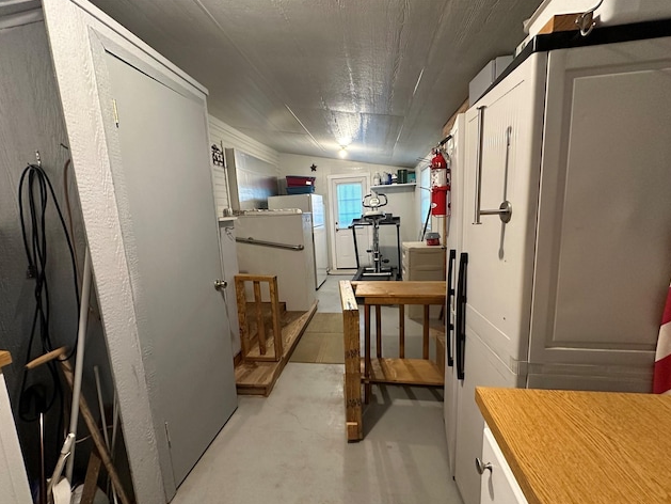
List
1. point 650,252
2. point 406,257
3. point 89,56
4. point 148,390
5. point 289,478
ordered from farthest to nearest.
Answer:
point 406,257 → point 289,478 → point 148,390 → point 89,56 → point 650,252

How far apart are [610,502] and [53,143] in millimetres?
1997

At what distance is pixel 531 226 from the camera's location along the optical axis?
795 millimetres

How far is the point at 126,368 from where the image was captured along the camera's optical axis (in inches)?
47.6

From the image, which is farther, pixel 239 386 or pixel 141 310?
pixel 239 386

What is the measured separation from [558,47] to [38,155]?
1.94 m

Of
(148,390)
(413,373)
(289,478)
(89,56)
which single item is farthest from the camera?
(413,373)

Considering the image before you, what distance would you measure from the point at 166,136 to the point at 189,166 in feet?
0.70

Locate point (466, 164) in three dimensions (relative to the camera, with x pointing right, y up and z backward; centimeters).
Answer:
(59, 39, -123)

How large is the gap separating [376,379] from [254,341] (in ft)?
4.65

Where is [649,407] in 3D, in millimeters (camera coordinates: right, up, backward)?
(695, -344, -607)

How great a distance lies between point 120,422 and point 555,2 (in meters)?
2.36

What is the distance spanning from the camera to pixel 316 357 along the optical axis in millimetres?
2905

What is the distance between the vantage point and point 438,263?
3552mm

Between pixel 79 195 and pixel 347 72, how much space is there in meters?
1.83

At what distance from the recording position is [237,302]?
2.58 m

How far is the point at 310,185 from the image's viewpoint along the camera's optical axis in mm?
5173

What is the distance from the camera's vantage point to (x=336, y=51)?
1784 mm

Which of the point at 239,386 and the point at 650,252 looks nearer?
the point at 650,252

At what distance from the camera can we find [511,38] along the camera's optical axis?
62.8 inches

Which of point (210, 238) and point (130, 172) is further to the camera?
point (210, 238)

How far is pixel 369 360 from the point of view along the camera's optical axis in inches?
87.2

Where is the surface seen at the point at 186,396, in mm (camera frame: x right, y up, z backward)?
(-858, -833, -1575)
